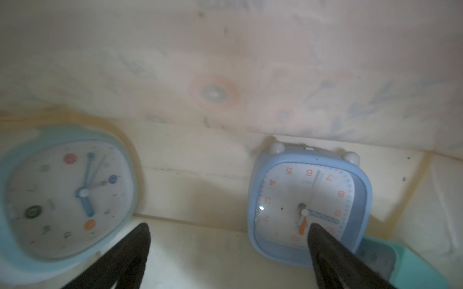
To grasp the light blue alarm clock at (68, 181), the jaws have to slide left.
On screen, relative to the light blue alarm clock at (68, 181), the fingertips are lower.
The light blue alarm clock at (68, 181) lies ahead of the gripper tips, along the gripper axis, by 1.5in.
